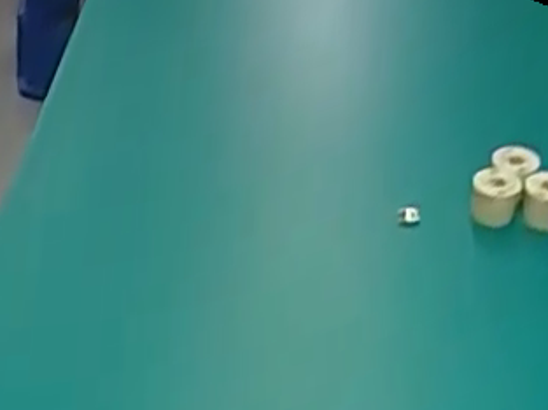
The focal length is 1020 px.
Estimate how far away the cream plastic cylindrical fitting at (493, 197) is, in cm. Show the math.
Opposite edges: (494, 167), (494, 228)
Actual size ≈ 2.7 cm
Size in the image = 228 - 167 = 61 px
Depth = focal length × actual size / size in the image = 1020 × 2.7 / 61 = 45.1 cm
